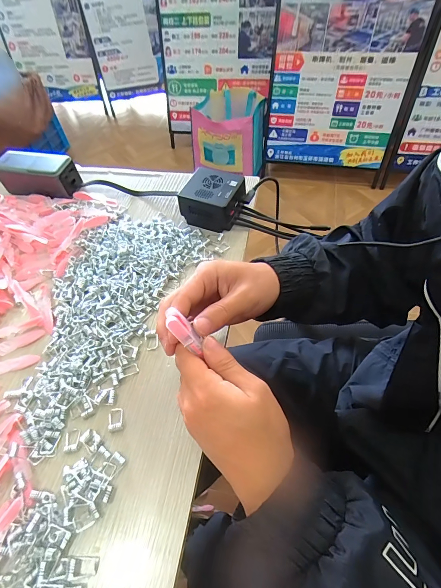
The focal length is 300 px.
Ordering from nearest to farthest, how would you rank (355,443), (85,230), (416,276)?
(416,276) < (355,443) < (85,230)

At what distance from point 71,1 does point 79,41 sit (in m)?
0.169

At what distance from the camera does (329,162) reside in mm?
1601

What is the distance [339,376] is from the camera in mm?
482

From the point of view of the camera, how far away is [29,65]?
6.533ft

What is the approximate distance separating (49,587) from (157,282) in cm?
31.0

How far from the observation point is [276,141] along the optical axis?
156.1cm

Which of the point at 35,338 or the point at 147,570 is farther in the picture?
the point at 35,338

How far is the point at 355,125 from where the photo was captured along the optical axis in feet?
4.920

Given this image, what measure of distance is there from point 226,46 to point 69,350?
1703mm

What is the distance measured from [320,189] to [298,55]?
0.572 metres

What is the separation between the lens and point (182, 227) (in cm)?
46.4

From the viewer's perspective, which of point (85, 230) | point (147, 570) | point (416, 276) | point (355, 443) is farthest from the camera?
point (85, 230)

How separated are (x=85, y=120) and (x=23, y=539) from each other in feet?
8.456

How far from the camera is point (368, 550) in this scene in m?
0.175

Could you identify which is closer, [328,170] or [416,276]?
[416,276]

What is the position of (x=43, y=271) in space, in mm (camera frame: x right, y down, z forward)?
(-244, -28, 419)

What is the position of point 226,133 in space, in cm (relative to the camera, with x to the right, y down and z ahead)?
(2.6, -73.7, 146.9)

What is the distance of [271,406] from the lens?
22.3cm

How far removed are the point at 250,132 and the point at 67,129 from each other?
1437 millimetres

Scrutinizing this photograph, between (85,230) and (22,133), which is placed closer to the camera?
(85,230)

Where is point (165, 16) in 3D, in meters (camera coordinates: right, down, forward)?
(-0.251, -1.257, 1.486)

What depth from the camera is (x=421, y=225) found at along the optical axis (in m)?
0.301
